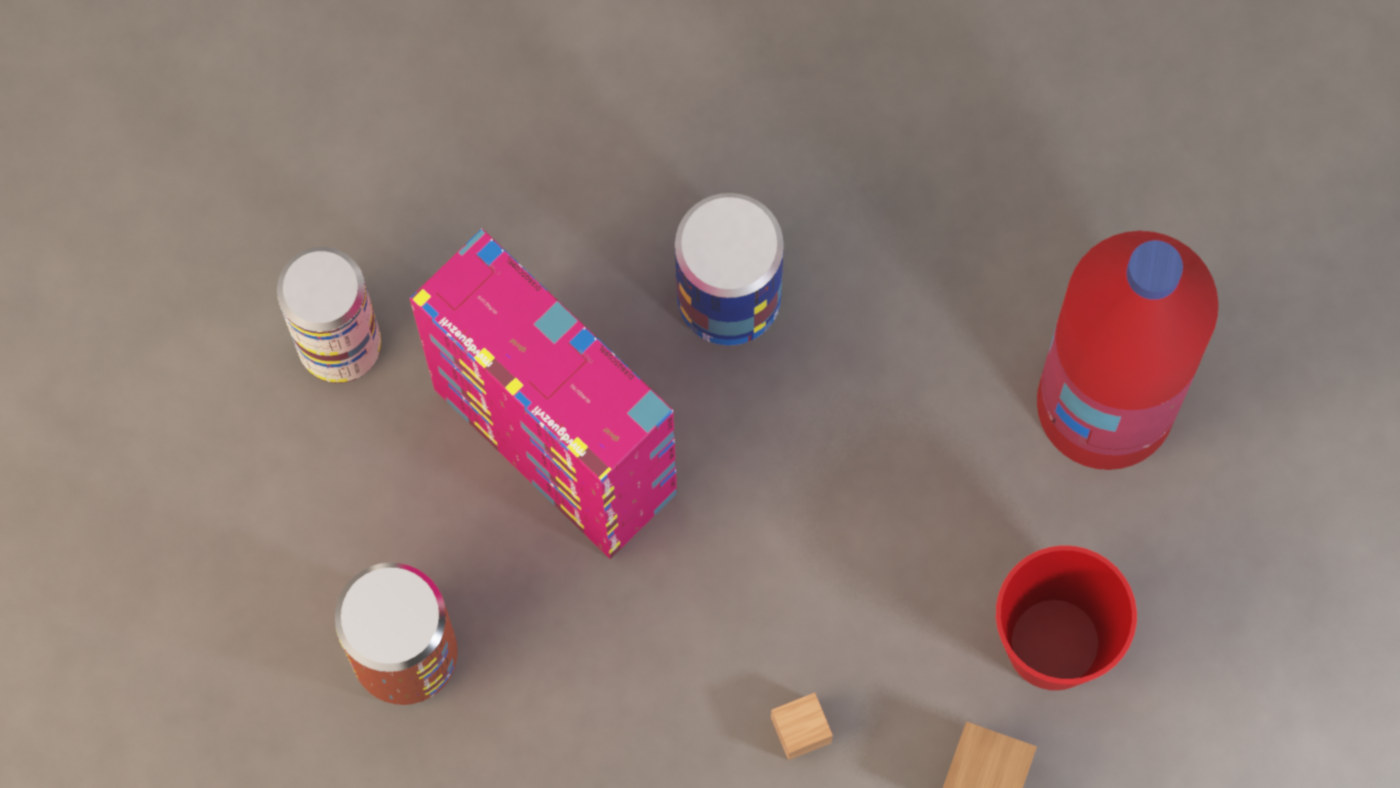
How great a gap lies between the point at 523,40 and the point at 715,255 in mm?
250

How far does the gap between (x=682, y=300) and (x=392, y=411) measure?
0.652 feet

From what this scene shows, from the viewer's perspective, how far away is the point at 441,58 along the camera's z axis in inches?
106.37

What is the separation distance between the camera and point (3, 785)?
2587 mm

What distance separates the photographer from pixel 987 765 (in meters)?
2.541

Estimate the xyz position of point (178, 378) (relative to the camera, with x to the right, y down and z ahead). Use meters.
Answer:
(-0.330, -0.010, 2.650)

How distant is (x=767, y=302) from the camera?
2.588 metres

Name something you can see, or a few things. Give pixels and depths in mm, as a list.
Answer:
- block [801,726]: 2564 mm
- can [329,314]: 2521 mm

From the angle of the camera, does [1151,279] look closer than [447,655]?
Yes

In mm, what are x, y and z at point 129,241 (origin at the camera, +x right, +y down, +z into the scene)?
(-364, -97, 2672)

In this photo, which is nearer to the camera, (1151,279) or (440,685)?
(1151,279)

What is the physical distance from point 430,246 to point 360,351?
108mm

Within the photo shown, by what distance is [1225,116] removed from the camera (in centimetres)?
268.9

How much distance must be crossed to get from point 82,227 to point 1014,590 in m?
0.640

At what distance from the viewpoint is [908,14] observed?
2.707m

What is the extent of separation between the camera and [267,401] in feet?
8.682

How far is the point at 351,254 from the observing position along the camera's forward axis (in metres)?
2.670
